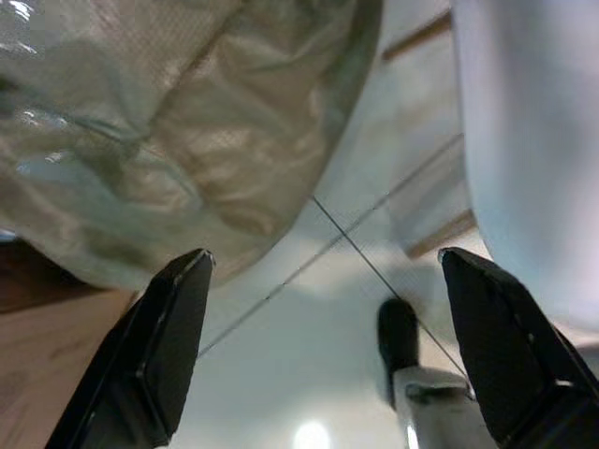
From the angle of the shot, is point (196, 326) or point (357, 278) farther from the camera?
point (357, 278)

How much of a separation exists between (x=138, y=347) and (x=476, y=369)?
7.6 centimetres

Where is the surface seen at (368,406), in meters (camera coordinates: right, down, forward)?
(0.117, 0.326, 0.678)

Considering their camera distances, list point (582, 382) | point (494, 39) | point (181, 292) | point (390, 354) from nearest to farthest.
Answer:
point (582, 382) < point (181, 292) < point (494, 39) < point (390, 354)

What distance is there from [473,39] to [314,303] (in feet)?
1.62

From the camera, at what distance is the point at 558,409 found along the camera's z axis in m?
0.07

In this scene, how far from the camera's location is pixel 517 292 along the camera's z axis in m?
0.08

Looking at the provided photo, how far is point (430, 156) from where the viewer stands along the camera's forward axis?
0.65 metres

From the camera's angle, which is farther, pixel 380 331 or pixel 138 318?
pixel 380 331

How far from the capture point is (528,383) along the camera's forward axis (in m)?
0.07

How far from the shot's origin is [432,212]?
0.65 metres

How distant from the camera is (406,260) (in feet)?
2.17

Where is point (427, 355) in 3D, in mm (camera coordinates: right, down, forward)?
(220, 234, 672)

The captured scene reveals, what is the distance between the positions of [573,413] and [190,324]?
8.0 cm

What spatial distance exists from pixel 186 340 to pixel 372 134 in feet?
1.97

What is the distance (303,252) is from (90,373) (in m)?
0.60

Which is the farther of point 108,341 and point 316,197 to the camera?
point 316,197

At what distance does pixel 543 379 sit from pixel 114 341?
3.12 inches

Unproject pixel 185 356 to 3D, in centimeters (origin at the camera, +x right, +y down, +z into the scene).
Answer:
(-2.7, 3.1, 8.9)

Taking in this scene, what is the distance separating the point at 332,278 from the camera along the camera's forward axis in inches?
26.30

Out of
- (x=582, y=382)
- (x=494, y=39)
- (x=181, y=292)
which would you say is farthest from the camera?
(x=494, y=39)

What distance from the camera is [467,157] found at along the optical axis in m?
0.30

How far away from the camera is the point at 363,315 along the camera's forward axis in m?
0.67
